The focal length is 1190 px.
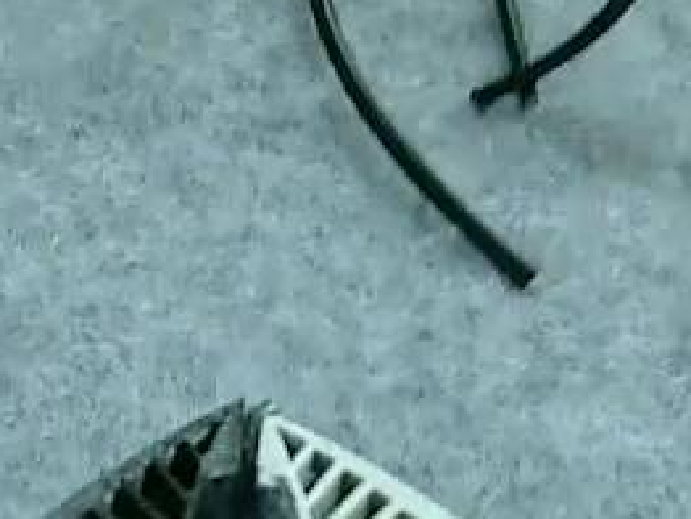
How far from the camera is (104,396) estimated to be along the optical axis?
209 mm

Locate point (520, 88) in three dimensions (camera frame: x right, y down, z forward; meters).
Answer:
(0.036, -0.035, 0.244)

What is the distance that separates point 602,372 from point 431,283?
35 millimetres

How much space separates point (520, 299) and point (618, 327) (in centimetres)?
1.9

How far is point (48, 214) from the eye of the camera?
0.224 m

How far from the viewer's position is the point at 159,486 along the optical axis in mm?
115

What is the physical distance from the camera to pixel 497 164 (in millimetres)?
238

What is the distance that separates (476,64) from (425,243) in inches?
1.72

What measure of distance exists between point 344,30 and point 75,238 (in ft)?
0.238

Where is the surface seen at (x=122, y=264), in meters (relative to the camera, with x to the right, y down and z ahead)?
(-0.042, 0.001, 0.221)

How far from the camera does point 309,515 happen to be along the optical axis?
0.357ft

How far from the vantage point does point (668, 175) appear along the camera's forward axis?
24.0 centimetres

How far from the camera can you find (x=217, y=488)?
117mm

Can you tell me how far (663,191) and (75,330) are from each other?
11.7 cm

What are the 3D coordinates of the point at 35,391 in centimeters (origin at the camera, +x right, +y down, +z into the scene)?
(-5.5, 2.3, 20.9)

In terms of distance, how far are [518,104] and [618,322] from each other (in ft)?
0.166

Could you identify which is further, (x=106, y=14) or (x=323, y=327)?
(x=106, y=14)

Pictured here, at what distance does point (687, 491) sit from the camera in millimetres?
211

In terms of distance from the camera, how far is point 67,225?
0.224 meters
